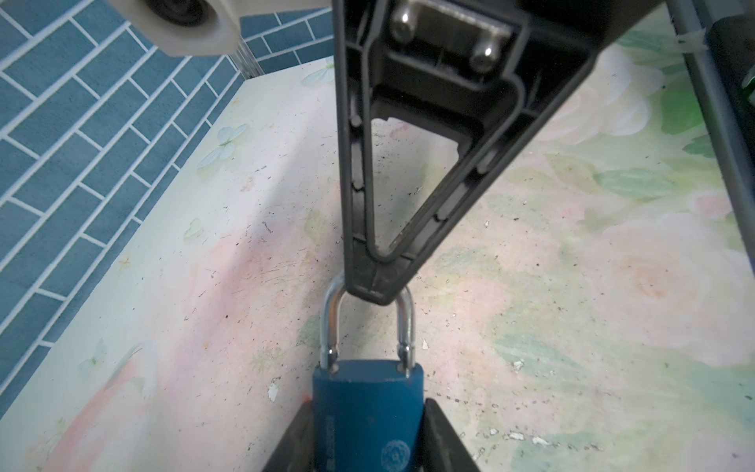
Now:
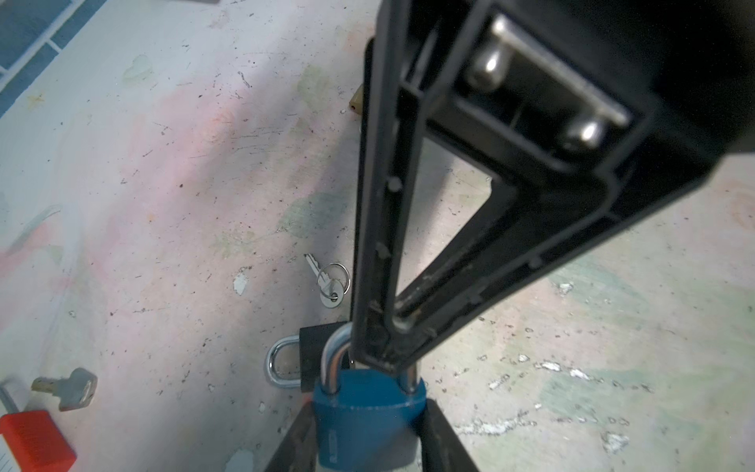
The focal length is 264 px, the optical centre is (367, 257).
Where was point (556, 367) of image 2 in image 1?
[520, 436]
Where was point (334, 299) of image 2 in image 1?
hidden
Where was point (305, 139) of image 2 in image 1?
[313, 267]
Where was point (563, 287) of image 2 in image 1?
[516, 364]
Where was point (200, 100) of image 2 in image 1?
[237, 246]
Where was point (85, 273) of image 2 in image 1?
[160, 397]
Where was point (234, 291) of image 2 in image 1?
[269, 399]
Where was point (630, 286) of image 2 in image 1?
[569, 357]
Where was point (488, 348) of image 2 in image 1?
[465, 425]
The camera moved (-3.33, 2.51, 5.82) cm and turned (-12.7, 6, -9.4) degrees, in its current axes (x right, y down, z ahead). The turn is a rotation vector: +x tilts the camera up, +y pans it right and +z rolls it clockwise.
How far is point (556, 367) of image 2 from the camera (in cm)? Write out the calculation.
Match in image 1: (520, 436)
Lens distortion: small, but non-square pixels can throw off triangulation
Depth by eye: about 13.2 cm
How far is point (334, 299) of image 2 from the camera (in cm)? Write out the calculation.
Match in image 1: hidden, so can't triangulate
Depth by eye: about 16.3 cm
